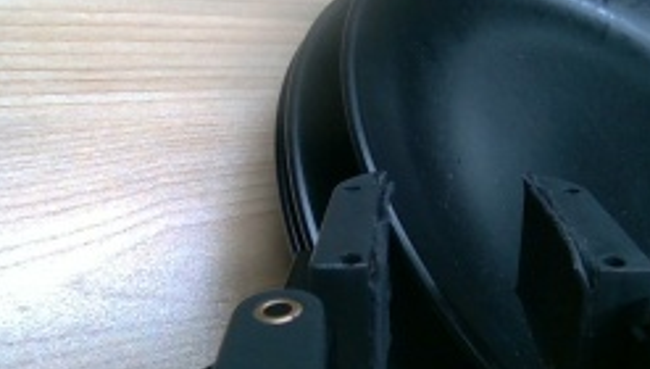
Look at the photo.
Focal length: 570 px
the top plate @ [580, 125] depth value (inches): 7.7
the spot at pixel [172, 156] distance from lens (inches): 6.2
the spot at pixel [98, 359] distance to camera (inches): 4.8
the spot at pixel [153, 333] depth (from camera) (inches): 5.0
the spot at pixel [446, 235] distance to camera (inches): 5.3
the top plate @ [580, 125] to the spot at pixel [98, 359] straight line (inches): 6.5
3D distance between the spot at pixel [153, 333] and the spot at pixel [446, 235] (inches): 2.7
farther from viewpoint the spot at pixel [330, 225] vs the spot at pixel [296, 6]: spot at pixel [296, 6]
